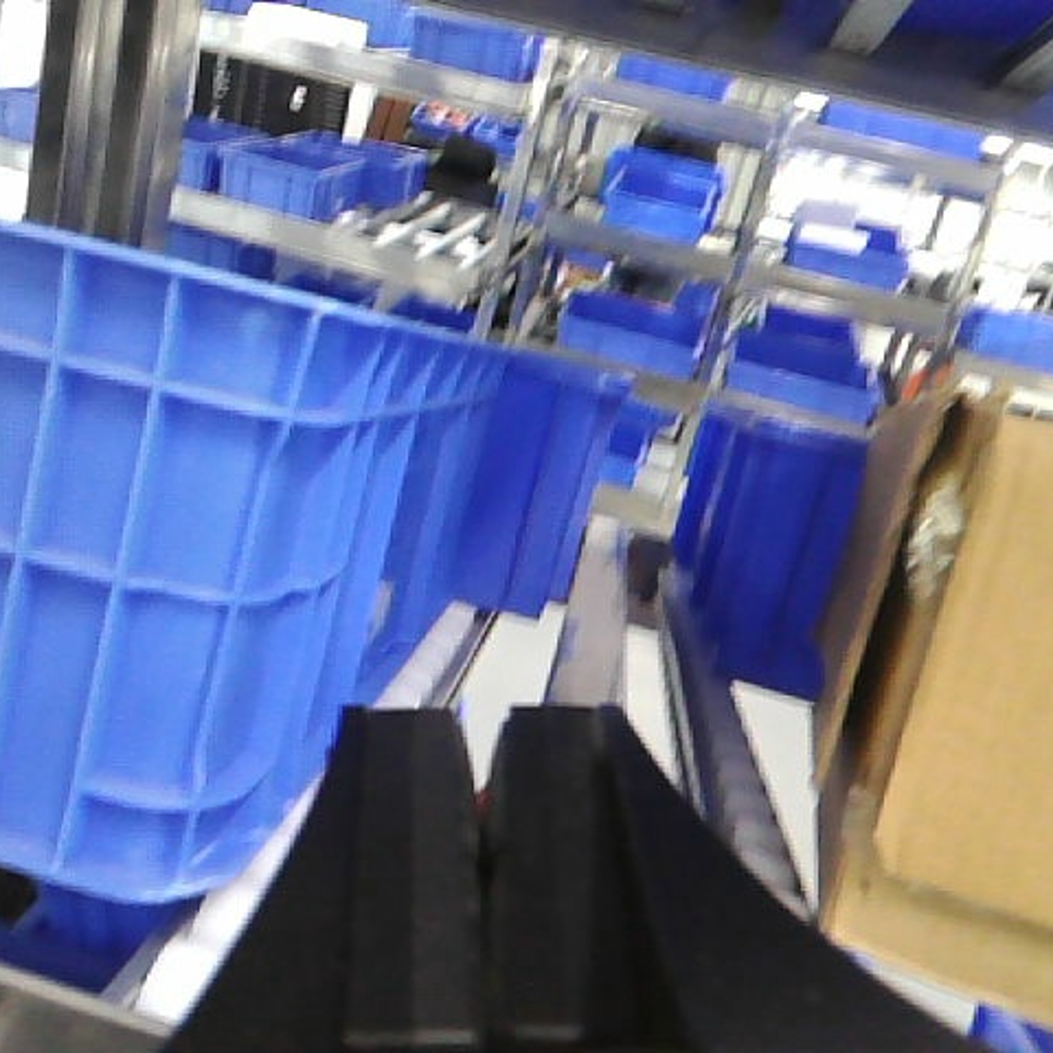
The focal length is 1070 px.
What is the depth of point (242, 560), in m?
0.28
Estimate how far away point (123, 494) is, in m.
0.27
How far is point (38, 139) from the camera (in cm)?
93.9
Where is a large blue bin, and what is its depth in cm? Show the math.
Position in the image: (93, 477)
Opposite edges: (44, 879), (203, 270)
Size in the image = √((203 − 44)² + (879 − 270)²) = 629 px
Actual size ≈ 16.3 cm
Distance = focal length × actual size ÷ size in the image = 1070 × 16.3 ÷ 629 = 27.7 cm
